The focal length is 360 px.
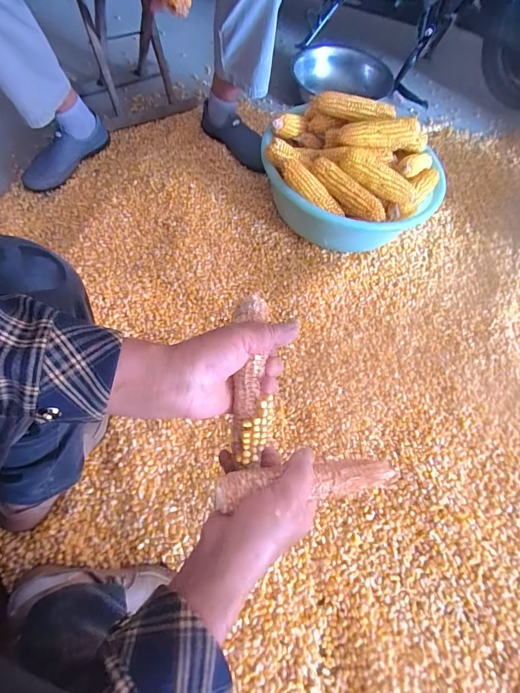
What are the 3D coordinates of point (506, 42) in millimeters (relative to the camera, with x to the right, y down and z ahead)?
(734, -906, 1065)

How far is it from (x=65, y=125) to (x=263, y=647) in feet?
4.067

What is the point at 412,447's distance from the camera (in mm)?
672

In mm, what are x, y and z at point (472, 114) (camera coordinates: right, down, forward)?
(744, -811, 1253)

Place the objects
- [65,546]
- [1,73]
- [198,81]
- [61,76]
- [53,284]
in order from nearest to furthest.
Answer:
[53,284] → [65,546] → [1,73] → [61,76] → [198,81]

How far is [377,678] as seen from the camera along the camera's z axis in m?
0.511

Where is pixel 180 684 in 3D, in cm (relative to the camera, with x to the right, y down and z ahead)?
(-4.7, 20.0, 21.2)

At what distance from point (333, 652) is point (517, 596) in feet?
1.009

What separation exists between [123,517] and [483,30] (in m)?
1.637

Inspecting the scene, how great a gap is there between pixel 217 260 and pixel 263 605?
67.4 cm

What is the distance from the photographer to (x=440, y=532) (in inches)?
23.67

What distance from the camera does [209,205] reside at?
0.930 meters

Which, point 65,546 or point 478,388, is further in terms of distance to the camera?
point 478,388

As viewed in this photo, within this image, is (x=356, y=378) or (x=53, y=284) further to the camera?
(x=356, y=378)

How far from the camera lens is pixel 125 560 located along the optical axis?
0.548 metres

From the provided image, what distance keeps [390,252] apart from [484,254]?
0.239m

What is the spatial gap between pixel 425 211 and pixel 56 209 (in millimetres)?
909

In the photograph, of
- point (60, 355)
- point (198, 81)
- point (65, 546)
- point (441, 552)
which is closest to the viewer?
point (60, 355)

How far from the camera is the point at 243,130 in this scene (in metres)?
1.041

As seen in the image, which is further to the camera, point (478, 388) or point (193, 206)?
point (193, 206)

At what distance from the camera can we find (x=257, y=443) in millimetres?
313

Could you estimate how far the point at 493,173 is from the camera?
1063mm

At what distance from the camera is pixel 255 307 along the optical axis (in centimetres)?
32.0
